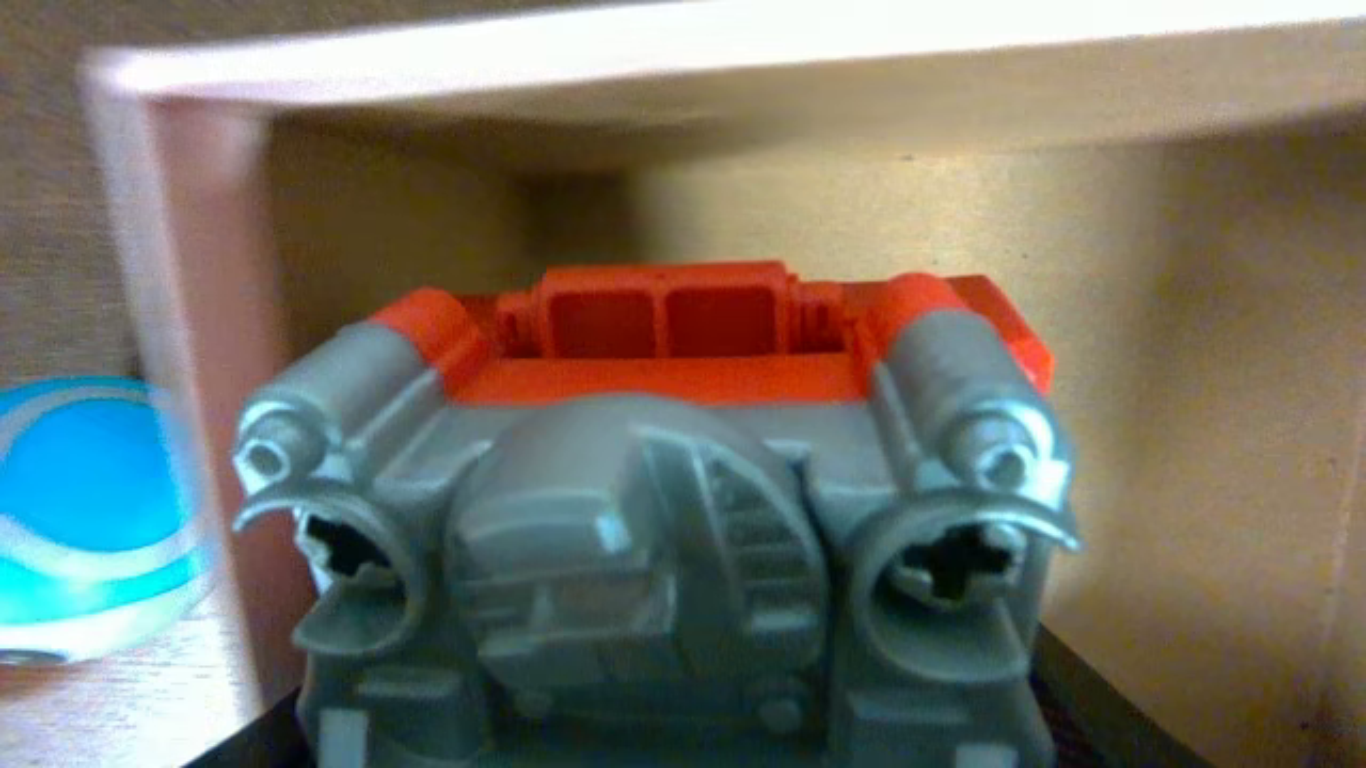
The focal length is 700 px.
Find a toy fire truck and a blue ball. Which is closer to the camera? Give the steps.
Toy fire truck: pixel (671, 489), depth ~ 5.6 cm
Blue ball: pixel (101, 547), depth ~ 13.4 cm
Depths: 5.6 < 13.4
Closer to the camera: toy fire truck
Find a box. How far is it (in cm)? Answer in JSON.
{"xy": [1106, 152], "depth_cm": 14.3}
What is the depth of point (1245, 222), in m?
0.143
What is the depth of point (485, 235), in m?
0.136
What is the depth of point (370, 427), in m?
0.059
